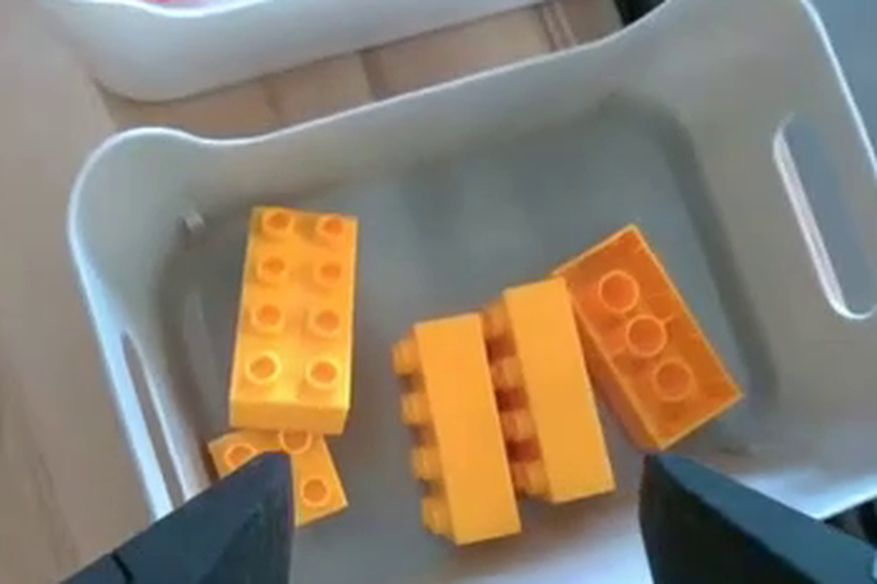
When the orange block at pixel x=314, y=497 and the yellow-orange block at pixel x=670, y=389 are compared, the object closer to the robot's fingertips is the orange block.
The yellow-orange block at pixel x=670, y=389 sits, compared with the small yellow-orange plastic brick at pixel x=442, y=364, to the right in the photo.
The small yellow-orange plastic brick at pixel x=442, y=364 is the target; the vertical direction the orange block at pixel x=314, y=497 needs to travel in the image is up.
